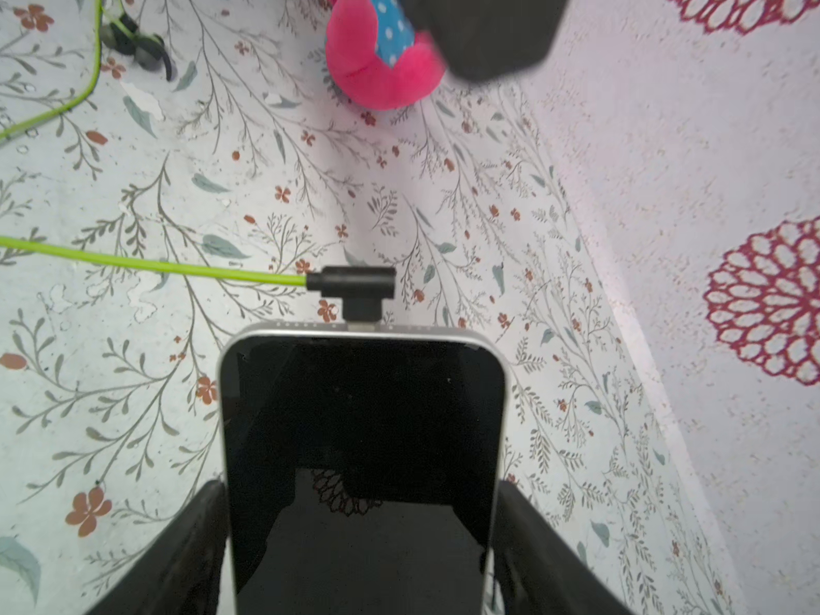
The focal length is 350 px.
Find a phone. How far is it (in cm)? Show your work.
Pixel: (362, 413)
Edges: (225, 472), (497, 472)
Apparent span = 497 − 225 = 272 px
True span ≈ 7.3 cm
Depth = focal length × true span ÷ apparent span = 350 × 7.3 ÷ 272 = 9.4 cm
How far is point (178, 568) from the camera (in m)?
0.069
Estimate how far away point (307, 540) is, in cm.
9.9
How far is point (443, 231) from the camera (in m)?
0.361
